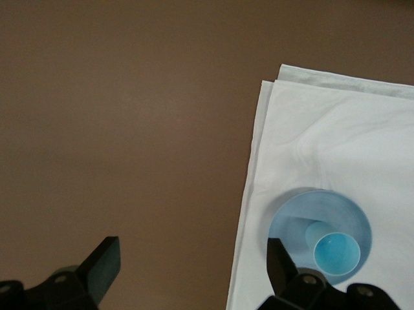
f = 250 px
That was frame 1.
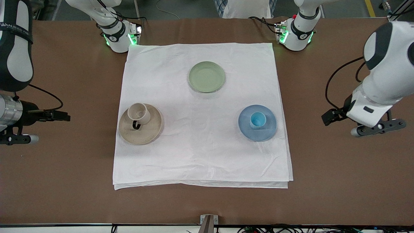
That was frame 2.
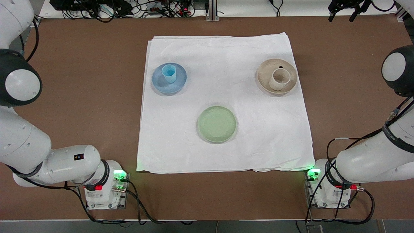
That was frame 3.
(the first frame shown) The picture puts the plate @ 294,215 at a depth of 50 centimetres.
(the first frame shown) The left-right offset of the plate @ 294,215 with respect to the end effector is 18 centimetres to the right.
